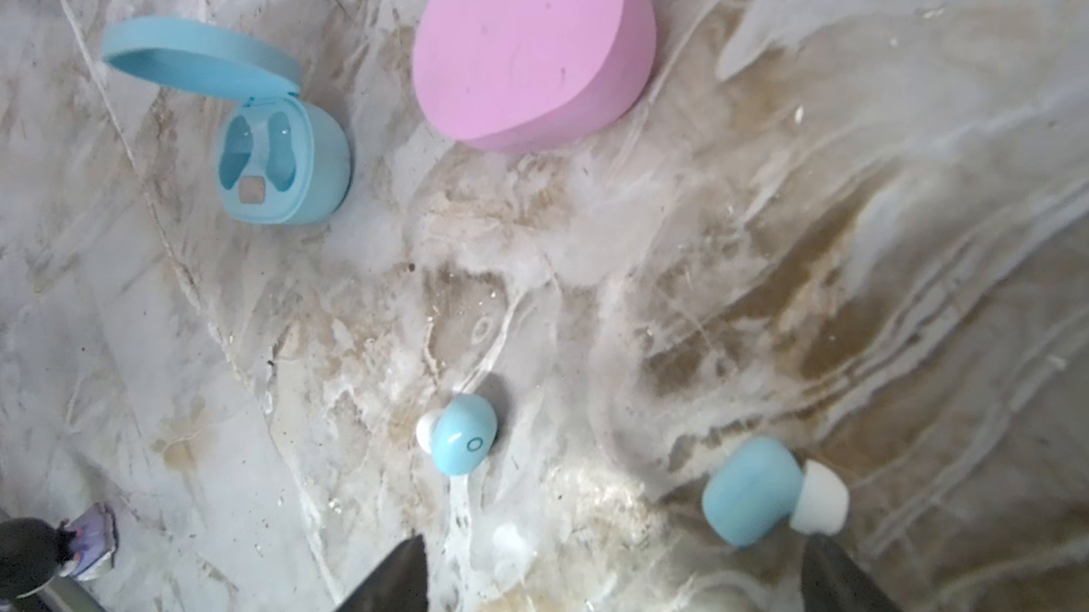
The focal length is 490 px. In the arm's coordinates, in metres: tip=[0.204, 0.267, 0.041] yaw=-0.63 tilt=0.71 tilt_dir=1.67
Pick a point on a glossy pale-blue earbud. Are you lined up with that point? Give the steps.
Glossy pale-blue earbud: pixel (458, 432)
Where the gripper would land if lowered straight down: (663, 513)
Gap right in the image ~ -0.052 m
Gap up in the image ~ 0.015 m
Image right, in the arm's axes = (cos(yaw), sin(yaw)) = (cos(-0.63), sin(-0.63)) = (0.808, -0.589)
Image up, in the arm's axes = (-sin(yaw), cos(yaw)) = (0.589, 0.808)
Move = gap right * image right + gap up * image up = -0.052 * (0.808, -0.589) + 0.015 * (0.589, 0.808) = (-0.033, 0.043) m
Target = tip + move = (0.204, 0.267) + (-0.033, 0.043) = (0.171, 0.310) m
Length of the move = sqrt((-0.033)**2 + 0.043**2) = 0.054 m
Lined up (within 0.02 m)? 0.054 >= 0.02, so no
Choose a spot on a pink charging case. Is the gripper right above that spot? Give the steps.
Pink charging case: pixel (535, 35)
Where the gripper would land if lowered straight down: (663, 513)
Gap right in the image ~ -0.015 m
Gap up in the image ~ 0.099 m
Image right, in the arm's axes = (cos(yaw), sin(yaw)) = (cos(-0.63), sin(-0.63)) = (0.808, -0.589)
Image up, in the arm's axes = (-sin(yaw), cos(yaw)) = (0.589, 0.808)
Move = gap right * image right + gap up * image up = -0.015 * (0.808, -0.589) + 0.099 * (0.589, 0.808) = (0.046, 0.089) m
Target = tip + move = (0.204, 0.267) + (0.046, 0.089) = (0.250, 0.356) m
Length of the move = sqrt(0.046**2 + 0.089**2) = 0.100 m
Lined up (within 0.02 m)? 0.100 >= 0.02, so no
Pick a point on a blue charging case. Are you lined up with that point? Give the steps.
Blue charging case: pixel (282, 168)
Where the gripper would land if lowered straight down: (663, 513)
Gap right in the image ~ -0.128 m
Gap up in the image ~ 0.090 m
Image right, in the arm's axes = (cos(yaw), sin(yaw)) = (cos(-0.63), sin(-0.63)) = (0.808, -0.589)
Image up, in the arm's axes = (-sin(yaw), cos(yaw)) = (0.589, 0.808)
Move = gap right * image right + gap up * image up = -0.128 * (0.808, -0.589) + 0.090 * (0.589, 0.808) = (-0.050, 0.148) m
Target = tip + move = (0.204, 0.267) + (-0.050, 0.148) = (0.154, 0.415) m
Length of the move = sqrt((-0.050)**2 + 0.148**2) = 0.156 m
Lined up (within 0.02 m)? 0.156 >= 0.02, so no
